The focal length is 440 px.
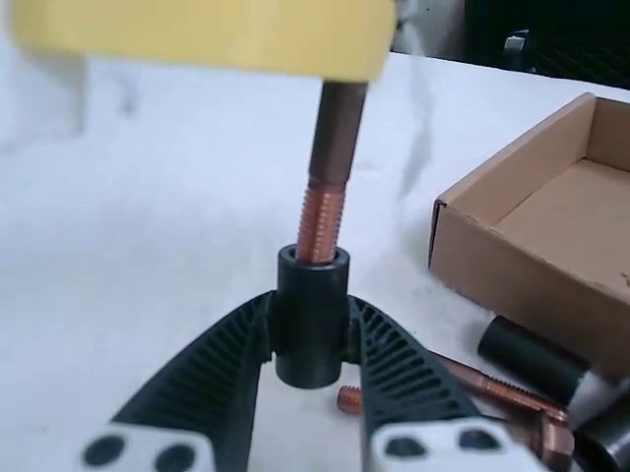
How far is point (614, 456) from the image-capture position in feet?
0.447

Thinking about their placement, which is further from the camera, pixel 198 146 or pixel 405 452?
pixel 198 146

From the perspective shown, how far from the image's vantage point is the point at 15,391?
193mm

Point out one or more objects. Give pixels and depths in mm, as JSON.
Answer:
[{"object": "black sleeve", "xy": [312, 325], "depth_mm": 118}]

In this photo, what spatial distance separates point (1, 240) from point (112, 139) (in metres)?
0.127

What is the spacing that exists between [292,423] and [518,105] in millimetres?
304

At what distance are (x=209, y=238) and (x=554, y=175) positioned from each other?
0.696 ft

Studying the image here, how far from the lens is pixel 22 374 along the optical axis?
200 mm

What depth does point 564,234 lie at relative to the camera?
0.771ft

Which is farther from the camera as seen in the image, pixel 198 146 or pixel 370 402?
pixel 198 146

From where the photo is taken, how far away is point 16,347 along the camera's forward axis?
211mm

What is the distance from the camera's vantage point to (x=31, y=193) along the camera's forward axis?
0.314 metres

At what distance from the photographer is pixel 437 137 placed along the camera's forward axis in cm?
32.8

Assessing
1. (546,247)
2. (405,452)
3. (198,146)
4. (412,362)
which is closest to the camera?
(405,452)

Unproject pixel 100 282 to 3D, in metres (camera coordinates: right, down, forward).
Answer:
(-0.121, 0.025, 0.241)

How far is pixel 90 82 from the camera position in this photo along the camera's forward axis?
472mm

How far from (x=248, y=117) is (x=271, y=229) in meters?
0.156

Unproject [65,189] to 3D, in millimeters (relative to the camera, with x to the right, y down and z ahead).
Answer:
(-183, -33, 315)
